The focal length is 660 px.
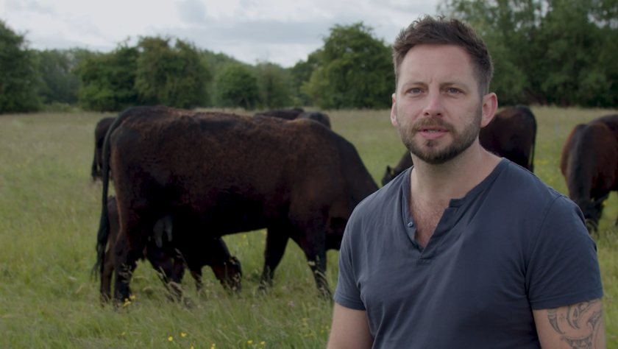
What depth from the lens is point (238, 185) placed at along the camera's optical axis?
6934 millimetres

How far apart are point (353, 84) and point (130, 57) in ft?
73.2

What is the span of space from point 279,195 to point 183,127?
1240 mm

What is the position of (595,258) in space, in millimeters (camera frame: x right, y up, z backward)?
(845, -246, -1959)

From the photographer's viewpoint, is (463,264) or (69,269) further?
(69,269)

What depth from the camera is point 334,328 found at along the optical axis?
2.53 metres

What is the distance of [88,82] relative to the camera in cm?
6738

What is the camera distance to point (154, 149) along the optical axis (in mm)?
6844

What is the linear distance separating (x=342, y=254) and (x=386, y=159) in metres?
15.6

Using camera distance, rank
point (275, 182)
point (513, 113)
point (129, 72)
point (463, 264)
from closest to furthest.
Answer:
1. point (463, 264)
2. point (275, 182)
3. point (513, 113)
4. point (129, 72)

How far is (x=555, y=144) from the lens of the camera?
67.7 ft

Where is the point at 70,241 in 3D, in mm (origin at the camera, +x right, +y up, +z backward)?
(-3082, -859, -8578)

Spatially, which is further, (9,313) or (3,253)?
(3,253)

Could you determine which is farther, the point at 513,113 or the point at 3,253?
the point at 513,113

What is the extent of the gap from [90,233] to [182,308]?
3.79m

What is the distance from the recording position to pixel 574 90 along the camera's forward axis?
6141 cm

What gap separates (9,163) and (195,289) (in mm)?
12064

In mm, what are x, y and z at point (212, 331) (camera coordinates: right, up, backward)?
(-718, -1174, -4969)

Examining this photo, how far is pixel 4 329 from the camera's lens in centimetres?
542

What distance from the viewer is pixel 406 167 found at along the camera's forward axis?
11484 millimetres

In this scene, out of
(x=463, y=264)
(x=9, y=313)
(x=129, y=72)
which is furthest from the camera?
(x=129, y=72)

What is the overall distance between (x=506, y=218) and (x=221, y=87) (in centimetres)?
7477

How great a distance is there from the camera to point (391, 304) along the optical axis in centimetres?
220
